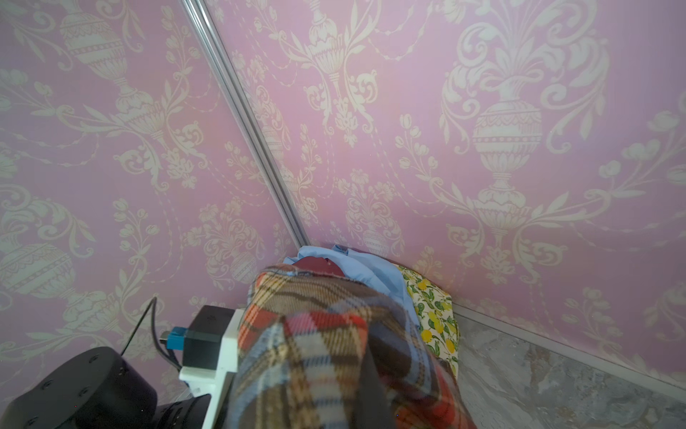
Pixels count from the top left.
Input: How far back from the lens is point column 224, row 339? [mm]
Output: 165 mm
Input: From the viewpoint of this shot, is point column 319, row 116 under 750 mm away?
Output: Yes
Input: Is point column 164, row 119 less than 1100 mm out from the lens?
Output: Yes
Input: Which lies at the greater depth: point column 531, row 310 or point column 356, row 241?
Output: Point column 356, row 241
Input: Distance of point column 244, row 55 relative to point column 531, row 310? [mm]
Output: 793 mm
